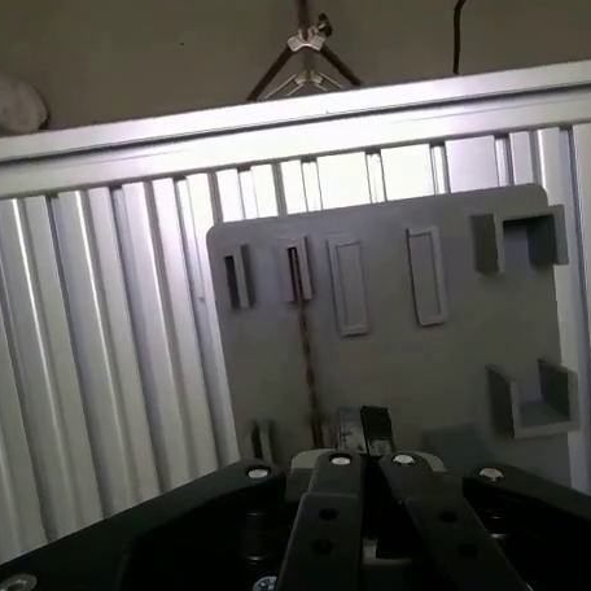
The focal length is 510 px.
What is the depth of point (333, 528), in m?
0.087
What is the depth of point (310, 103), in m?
0.307
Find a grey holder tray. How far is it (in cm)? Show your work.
Position in the image: (429, 292)
Opposite edges: (225, 359), (557, 332)
Apparent size = sqrt((557 - 225)^2 + (359 - 332)^2) = 333 px
Physical size ≈ 20.5 cm
Depth = focal length * physical size / apparent size = 510 * 20.5 / 333 = 31.4 cm
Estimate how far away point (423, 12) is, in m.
1.042
